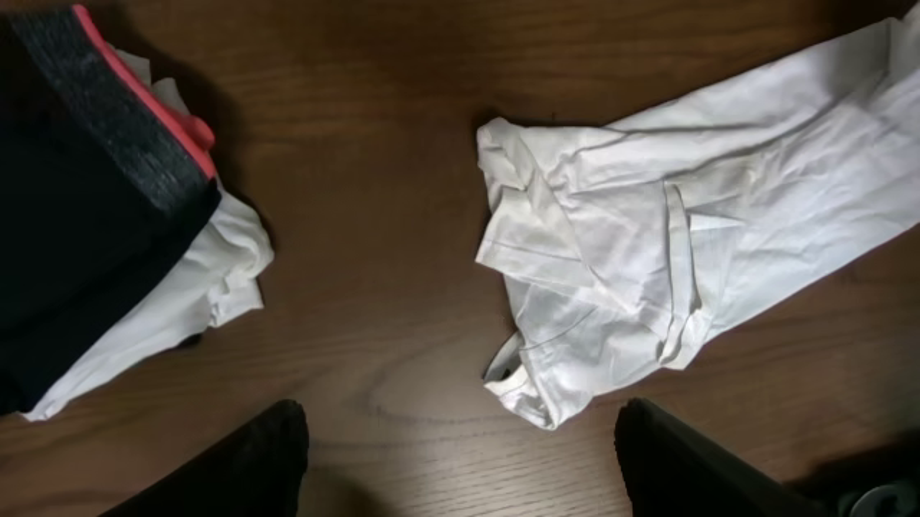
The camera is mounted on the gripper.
> Tell me the gap between the fingertips and the white garment near <676, 214>. Reply in plain English.
I estimate 0.372 m.
